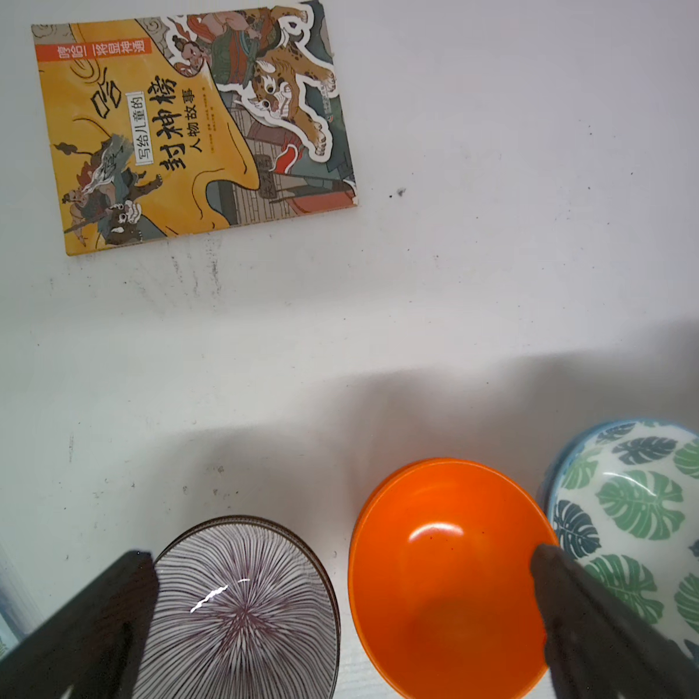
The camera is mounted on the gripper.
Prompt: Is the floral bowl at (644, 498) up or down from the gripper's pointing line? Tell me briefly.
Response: It's down in the gripper's frame.

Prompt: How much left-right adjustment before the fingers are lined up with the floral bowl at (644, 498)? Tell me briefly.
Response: Something like 7.8 inches to the right.

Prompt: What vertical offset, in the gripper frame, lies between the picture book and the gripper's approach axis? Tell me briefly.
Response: Nudge it 3.4 inches up.

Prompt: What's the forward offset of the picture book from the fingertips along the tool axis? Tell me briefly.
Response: 11.4 inches from the fingertips.

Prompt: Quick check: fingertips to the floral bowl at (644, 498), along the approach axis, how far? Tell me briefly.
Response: About 4.9 inches, forward only.

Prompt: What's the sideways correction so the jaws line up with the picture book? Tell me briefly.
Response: Estimate: 4.6 inches to the left.

